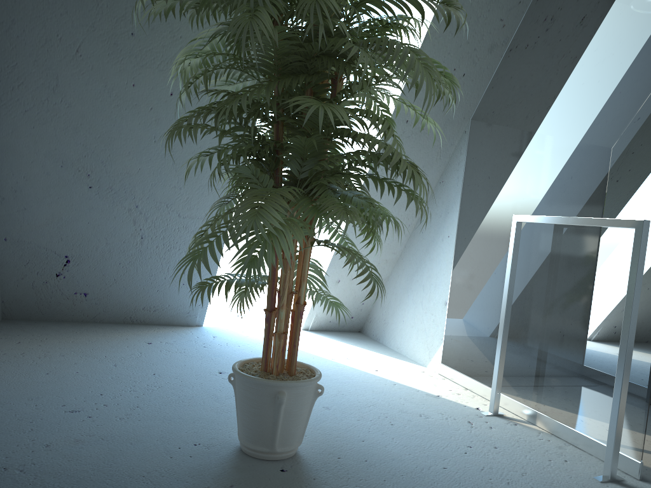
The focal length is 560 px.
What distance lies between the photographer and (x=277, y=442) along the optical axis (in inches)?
66.8

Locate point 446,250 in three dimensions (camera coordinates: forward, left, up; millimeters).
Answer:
(3063, -658, -33)

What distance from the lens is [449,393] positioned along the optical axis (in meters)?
2.67

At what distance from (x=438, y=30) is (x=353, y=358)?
5.77 ft

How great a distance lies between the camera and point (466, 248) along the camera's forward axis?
2897 mm

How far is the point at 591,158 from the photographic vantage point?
2192 millimetres

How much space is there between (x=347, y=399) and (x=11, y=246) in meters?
1.86

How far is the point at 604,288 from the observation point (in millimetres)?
2079

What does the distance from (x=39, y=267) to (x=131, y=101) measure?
1104 mm

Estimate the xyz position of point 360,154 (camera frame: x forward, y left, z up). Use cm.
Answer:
(156, -10, 25)

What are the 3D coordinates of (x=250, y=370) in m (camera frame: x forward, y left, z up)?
(1.78, 0.24, -0.40)

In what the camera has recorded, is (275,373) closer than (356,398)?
Yes

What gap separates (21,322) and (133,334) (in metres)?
0.62

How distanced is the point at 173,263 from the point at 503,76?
1997 mm

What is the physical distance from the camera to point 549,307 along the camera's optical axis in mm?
2327

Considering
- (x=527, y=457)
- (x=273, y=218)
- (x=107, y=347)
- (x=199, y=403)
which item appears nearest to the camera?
(x=273, y=218)

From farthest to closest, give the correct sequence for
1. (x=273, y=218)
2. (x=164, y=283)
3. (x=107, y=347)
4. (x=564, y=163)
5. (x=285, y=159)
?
(x=164, y=283) > (x=107, y=347) > (x=564, y=163) > (x=285, y=159) > (x=273, y=218)

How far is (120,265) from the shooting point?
10.1 feet

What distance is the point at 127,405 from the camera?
2050 mm

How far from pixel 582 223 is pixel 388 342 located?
1771 millimetres

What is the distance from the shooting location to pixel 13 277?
2990 millimetres

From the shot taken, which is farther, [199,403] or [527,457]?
[199,403]

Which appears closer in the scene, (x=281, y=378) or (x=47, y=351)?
(x=281, y=378)
